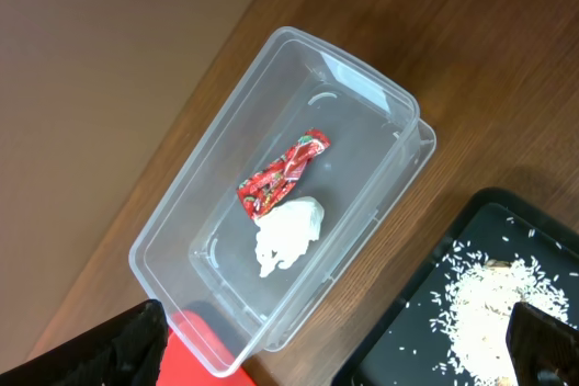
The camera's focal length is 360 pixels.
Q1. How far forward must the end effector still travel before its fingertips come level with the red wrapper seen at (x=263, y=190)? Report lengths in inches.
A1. 12.8 inches

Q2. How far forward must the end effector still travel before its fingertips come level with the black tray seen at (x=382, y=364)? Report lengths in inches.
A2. 7.6 inches

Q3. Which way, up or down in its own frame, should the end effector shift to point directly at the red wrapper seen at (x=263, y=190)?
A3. Down

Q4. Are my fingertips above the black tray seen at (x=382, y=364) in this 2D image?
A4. Yes

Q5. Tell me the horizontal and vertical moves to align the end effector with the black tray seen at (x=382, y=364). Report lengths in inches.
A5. Right by 1.8 inches, down by 10.1 inches

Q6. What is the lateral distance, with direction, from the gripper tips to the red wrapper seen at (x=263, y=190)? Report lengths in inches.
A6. Left by 3.6 inches

